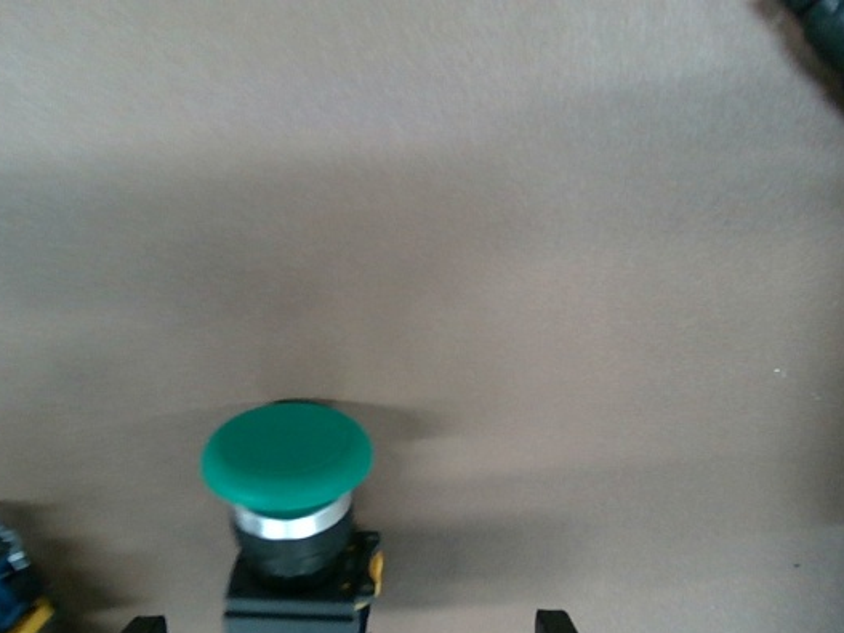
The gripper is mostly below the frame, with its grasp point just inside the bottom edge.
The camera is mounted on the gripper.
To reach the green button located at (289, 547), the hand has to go left.
